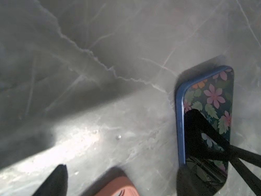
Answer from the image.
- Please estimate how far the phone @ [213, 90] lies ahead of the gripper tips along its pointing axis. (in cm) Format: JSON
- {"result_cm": 8.5}
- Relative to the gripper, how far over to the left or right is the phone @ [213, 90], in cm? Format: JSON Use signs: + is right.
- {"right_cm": 9.1}
